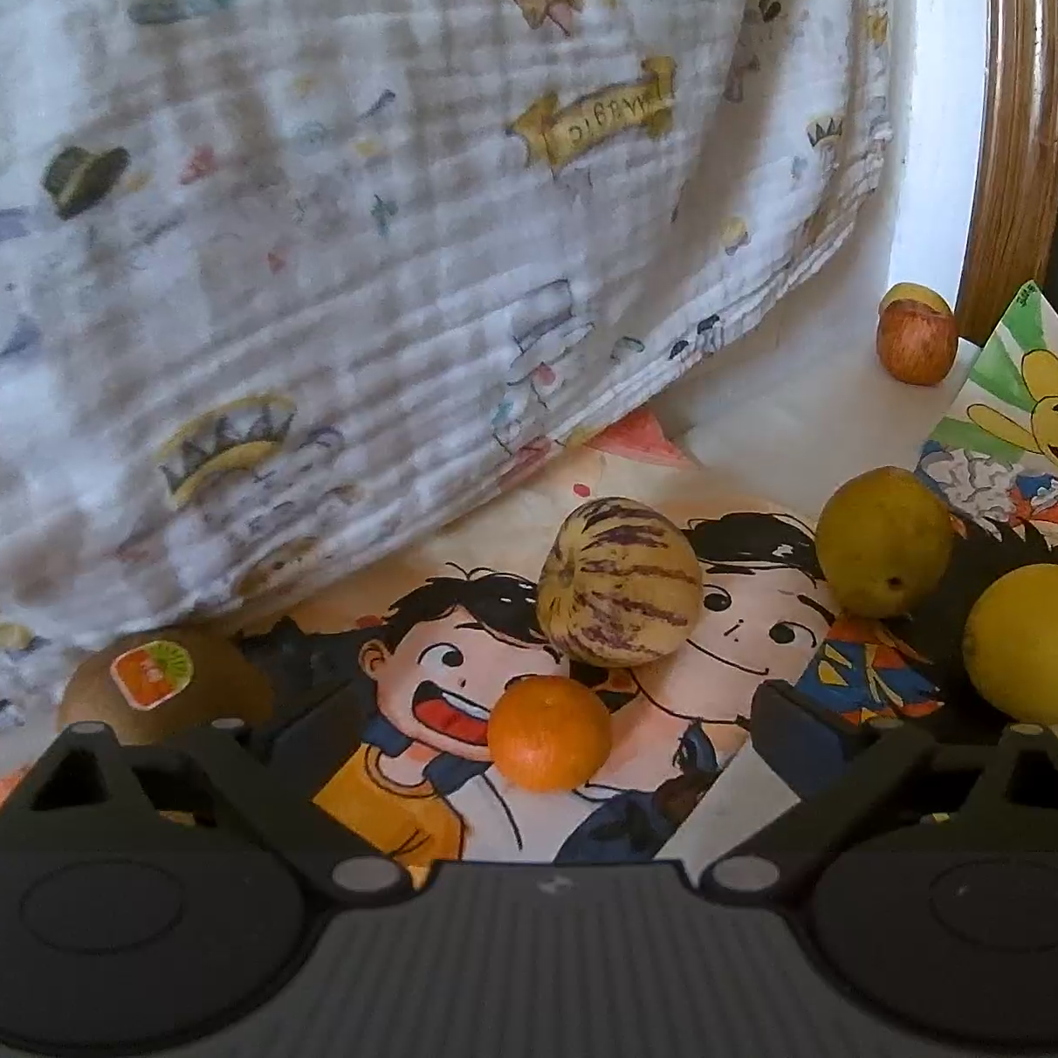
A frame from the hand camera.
**Perspective aside, which is smaller, the striped fruit at (621, 575) or the orange at (548, 729)?**
orange

**Direction check: does moving the orange at (548, 729) to the patterned cloth at (243, 256) mean going left or right in the image?**
left

**Seen from the wrist camera, is moving the patterned cloth at (243, 256) toward the striped fruit at (621, 575) a move to the right or to the left?**
right

**to bring the striped fruit at (621, 575) to the patterned cloth at (243, 256), closer to camera or farther from camera?**
closer

**Does the patterned cloth at (243, 256) need to move down or up in the image so that it reaches the orange at (548, 729)?**
down

